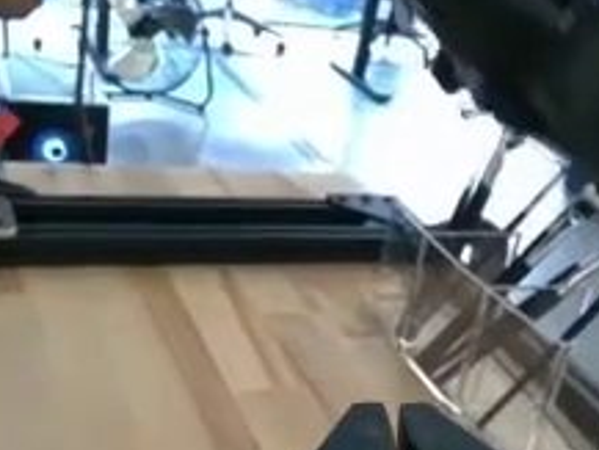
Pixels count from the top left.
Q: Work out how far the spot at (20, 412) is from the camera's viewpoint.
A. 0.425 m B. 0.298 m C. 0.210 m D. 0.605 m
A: A
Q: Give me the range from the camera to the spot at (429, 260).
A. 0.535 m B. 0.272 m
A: A
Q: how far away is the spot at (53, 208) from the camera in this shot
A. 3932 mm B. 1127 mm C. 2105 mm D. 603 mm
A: D
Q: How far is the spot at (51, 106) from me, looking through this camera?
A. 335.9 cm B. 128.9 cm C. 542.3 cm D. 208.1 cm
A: D
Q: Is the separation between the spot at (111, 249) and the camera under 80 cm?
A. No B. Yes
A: B
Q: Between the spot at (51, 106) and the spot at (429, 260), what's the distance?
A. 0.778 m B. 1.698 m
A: B
